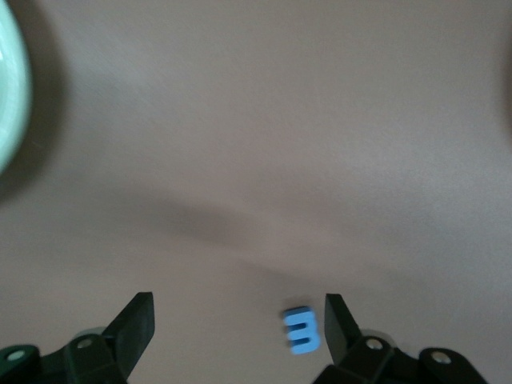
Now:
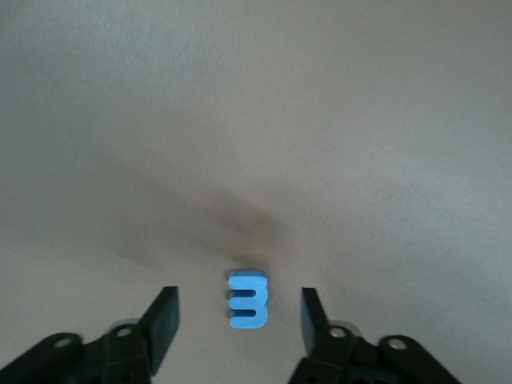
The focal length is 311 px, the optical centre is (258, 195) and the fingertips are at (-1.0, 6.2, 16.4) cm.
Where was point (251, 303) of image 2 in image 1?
[305, 332]
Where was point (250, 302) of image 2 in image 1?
[304, 331]
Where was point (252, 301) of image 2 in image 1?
[305, 331]
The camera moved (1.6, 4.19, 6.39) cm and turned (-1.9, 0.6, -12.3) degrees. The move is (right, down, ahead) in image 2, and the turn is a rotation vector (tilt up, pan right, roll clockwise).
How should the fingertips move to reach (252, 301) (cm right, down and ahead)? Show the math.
In image 1: (305, 331)
Lens distortion: small
Corrected for the turn = (305, 331) rotated by (1.9, -0.6, 12.3) degrees = (273, 325)
Shift in y = 325 - 301 = 24 px
Pixels from centre = 325 - 195 = 130 px
Depth = (focal length * move down - pixels from centre * move ahead) / shift = (311 * 4.19 - 130 * 6.39) / 24 = (1303.09 - 830.7) / 24 = 472.39 / 24 = 19.7 cm
Right of the camera = (x - centre x) * depth / focal length = (252 - 258) * 19.7 / 311 = -0.4 cm
Down from the camera = (y - centre y) * depth / focal length = (301 - 195) * 19.7 / 311 = 6.7 cm
Offset = (right, down, depth) - fingertips = (-0.4, 6.7, 19.7) - (-1.0, 6.2, 16.4) = (0.6, 0.5, 3.3) cm
Between the fingers? no
